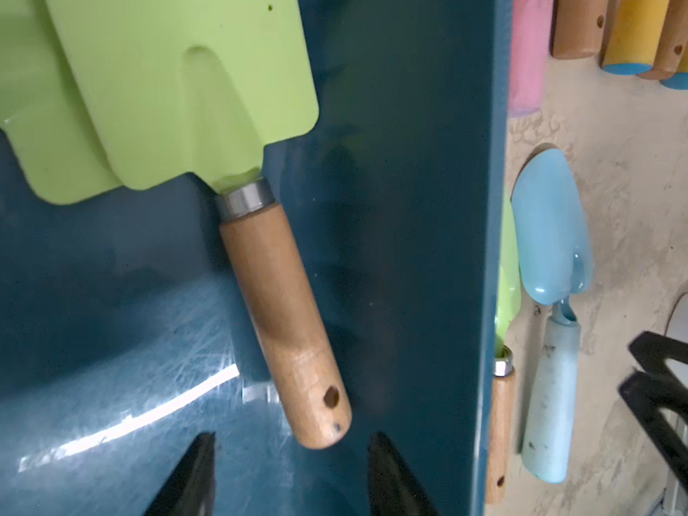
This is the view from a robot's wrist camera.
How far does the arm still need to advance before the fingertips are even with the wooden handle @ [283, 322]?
roughly 32 millimeters
